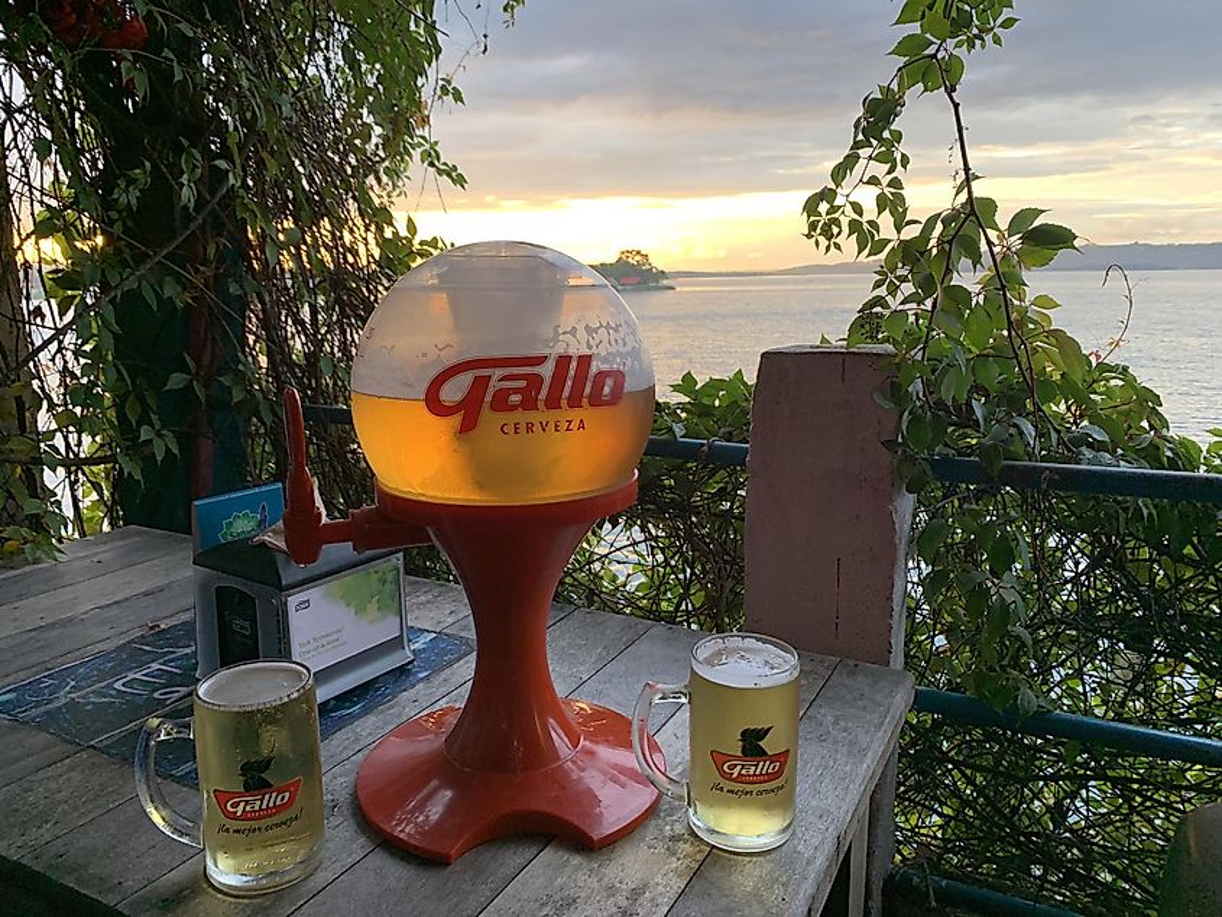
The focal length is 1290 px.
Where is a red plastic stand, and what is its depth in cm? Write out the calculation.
Pixel: (509, 684)
Endpoints: (292, 389), (544, 832)
Size in pixels = sqrt((544 - 292)^2 + (832 - 389)^2) = 510 px
Physical size: about 35.7 cm
Depth = focal length * physical size / size in pixels = 1290 * 35.7 / 510 = 90.3 cm
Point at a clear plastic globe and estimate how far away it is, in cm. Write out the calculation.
Pixel: (502, 381)
Endpoints: (352, 381), (652, 378)
Size in pixels = sqrt((652 - 352)^2 + (381 - 378)^2) = 300 px
Physical size: about 19.6 cm
Depth = focal length * physical size / size in pixels = 1290 * 19.6 / 300 = 84.3 cm
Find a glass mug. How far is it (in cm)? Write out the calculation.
Pixel: (246, 775)
Endpoints: (246, 663), (249, 894)
Size in pixels = sqrt((249 - 246)^2 + (894 - 663)^2) = 231 px
Physical size: about 14.6 cm
Depth = focal length * physical size / size in pixels = 1290 * 14.6 / 231 = 81.5 cm
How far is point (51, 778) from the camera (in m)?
0.962
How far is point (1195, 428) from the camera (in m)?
1.231
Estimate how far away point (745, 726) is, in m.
0.828
